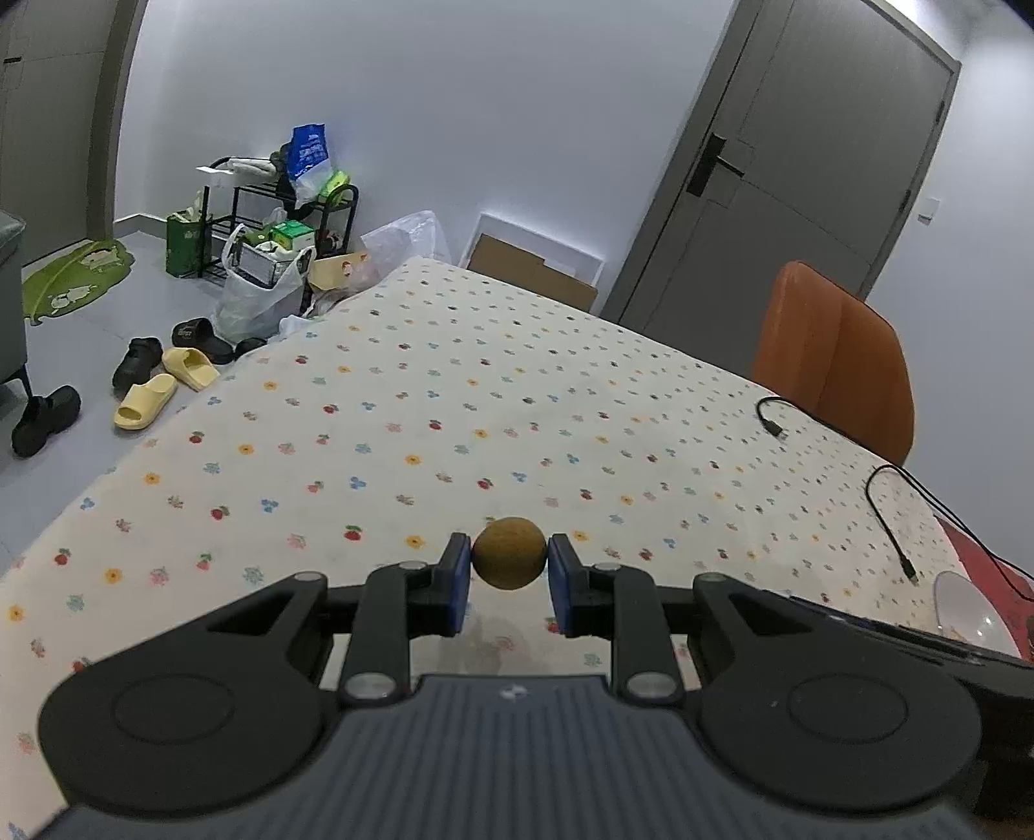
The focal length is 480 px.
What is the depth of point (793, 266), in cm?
55.3
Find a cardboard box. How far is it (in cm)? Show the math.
Position in the image: (493, 258)
Endpoints: (472, 250), (595, 297)
Span in the image = √((595 - 472)² + (297 - 250)²) = 132 px
True span ≈ 45.2 cm
Depth = focal length × true span / span in the image = 480 × 45.2 / 132 = 164.4 cm
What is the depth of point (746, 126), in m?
1.212
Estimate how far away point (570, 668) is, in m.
0.170
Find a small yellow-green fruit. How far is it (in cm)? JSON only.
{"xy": [508, 558], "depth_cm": 13.9}
